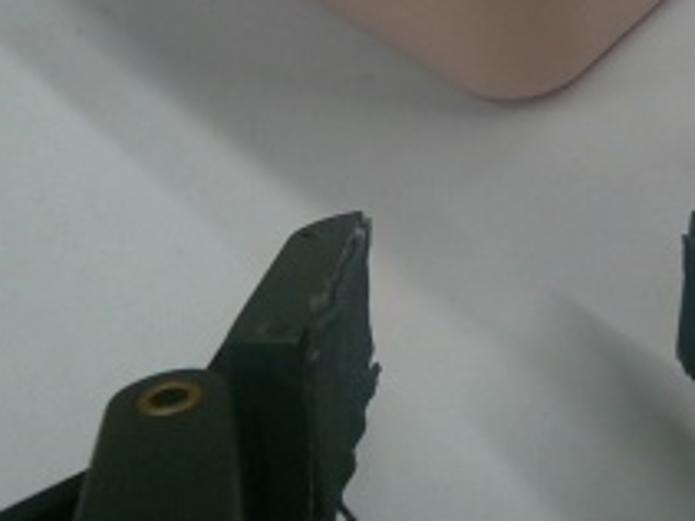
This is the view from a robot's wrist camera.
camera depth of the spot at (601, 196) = 14cm.
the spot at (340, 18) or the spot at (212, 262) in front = The spot at (212, 262).
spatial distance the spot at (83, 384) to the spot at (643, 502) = 11cm.
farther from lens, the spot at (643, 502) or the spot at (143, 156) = The spot at (143, 156).
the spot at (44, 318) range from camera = 16cm.
